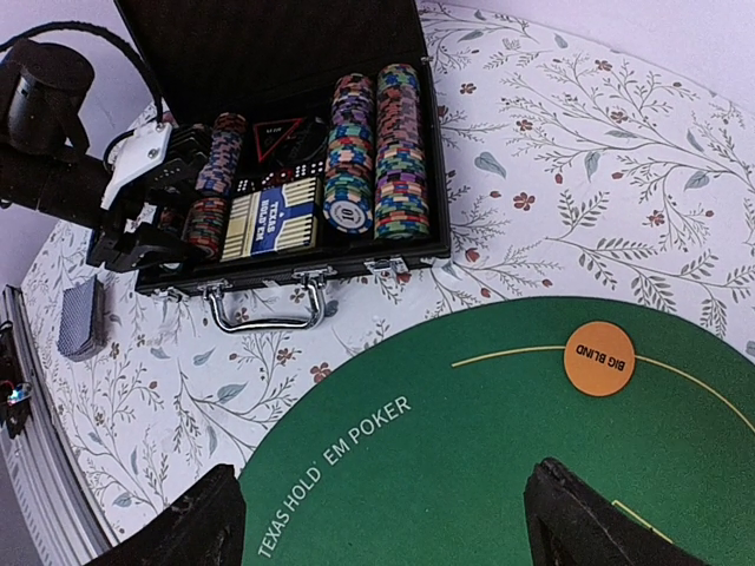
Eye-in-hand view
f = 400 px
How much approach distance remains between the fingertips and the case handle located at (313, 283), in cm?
Roughly 19.9 centimetres.
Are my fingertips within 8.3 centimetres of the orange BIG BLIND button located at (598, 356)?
No
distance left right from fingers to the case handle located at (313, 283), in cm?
Best guess: 4.8 centimetres to the left.
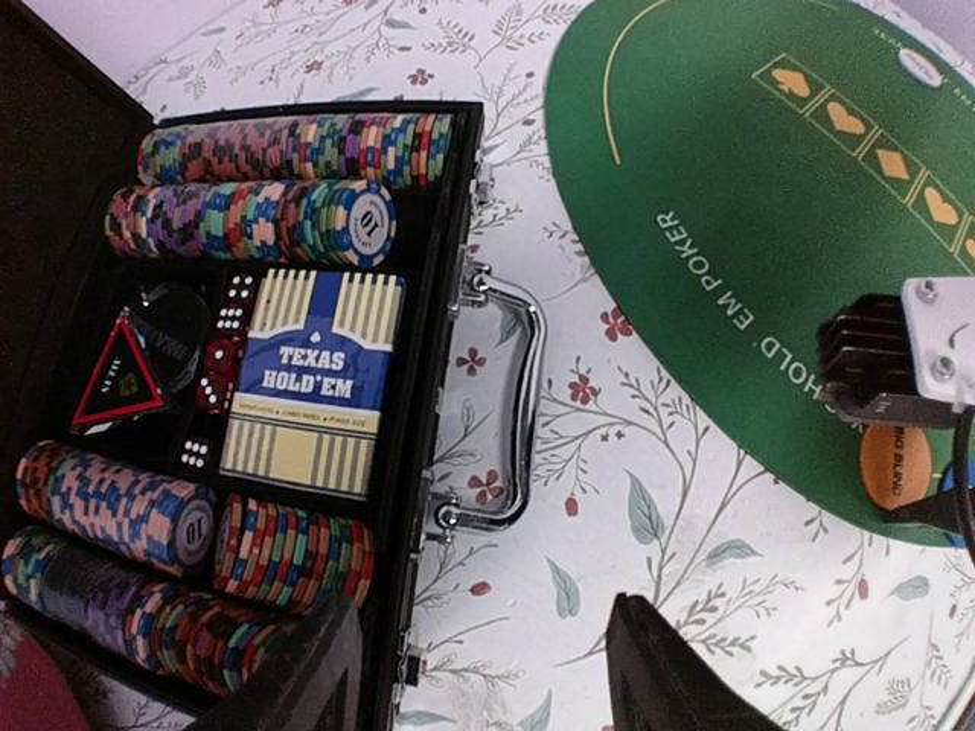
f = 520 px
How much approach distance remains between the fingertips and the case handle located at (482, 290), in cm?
Roughly 14.1 centimetres.
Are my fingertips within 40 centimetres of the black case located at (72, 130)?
Yes
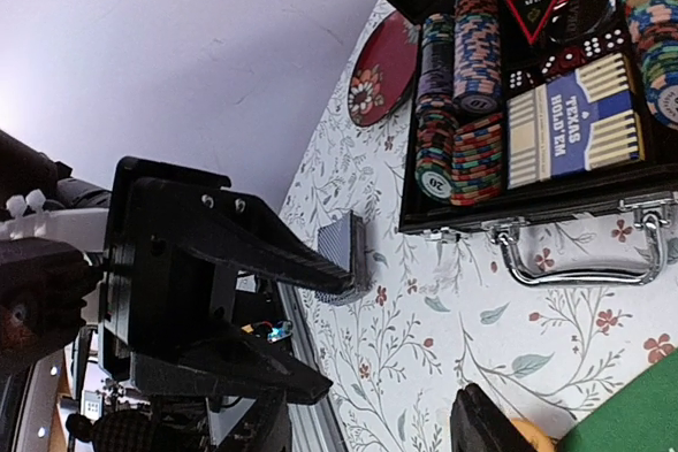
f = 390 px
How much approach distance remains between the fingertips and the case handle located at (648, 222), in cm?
Roughly 7.0 centimetres.
